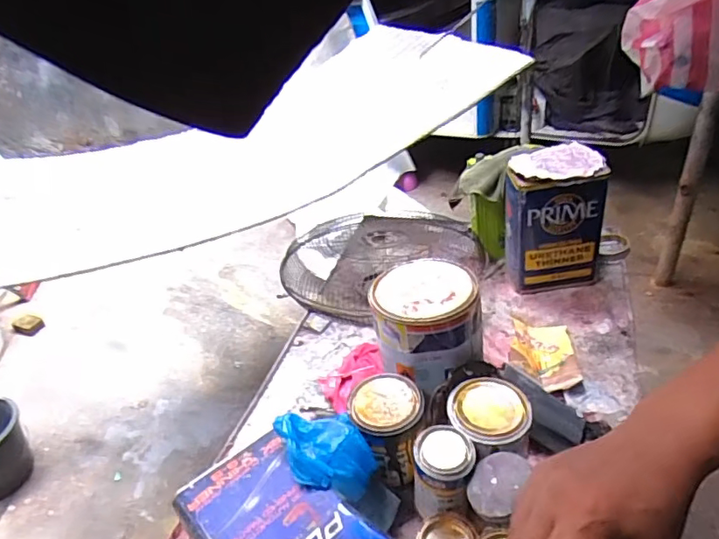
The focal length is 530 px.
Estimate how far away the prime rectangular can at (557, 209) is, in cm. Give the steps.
Endpoints: (558, 144), (558, 288)
Physical size ≈ 28.1 cm
Apparent size = 288 - 144 = 144 px
Depth = focal length * physical size / apparent size = 530 * 28.1 / 144 = 103.4 cm
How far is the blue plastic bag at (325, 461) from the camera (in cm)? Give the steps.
Endpoints: (287, 461), (377, 462)
Physical size ≈ 11.1 cm
Apparent size = sqrt((377 - 287)^2 + (462 - 461)^2) = 90 px
Depth = focal length * physical size / apparent size = 530 * 11.1 / 90 = 65.4 cm
